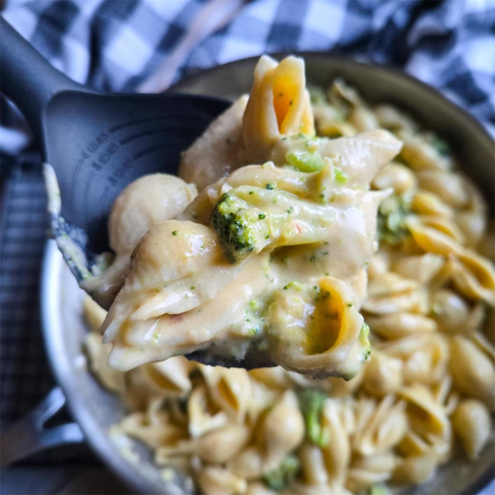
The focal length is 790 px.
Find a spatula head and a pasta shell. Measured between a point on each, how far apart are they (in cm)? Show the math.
Spatula head: at (116, 162), depth ~ 23.4 cm
Pasta shell: at (216, 148), depth ~ 22.7 cm
Offset in the image plane ~ 3.0 cm
Depth offset = 23.4 - 22.7 = 0.7 cm
Total distance = sqrt(offset in the image plane**2 + depth offset**2) = sqrt(3.0**2 + 0.7**2) = 3.1 cm
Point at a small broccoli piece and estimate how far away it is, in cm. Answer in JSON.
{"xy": [266, 221], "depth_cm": 18.7}
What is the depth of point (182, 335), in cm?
19.0
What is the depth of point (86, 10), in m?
0.300
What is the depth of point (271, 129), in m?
0.210
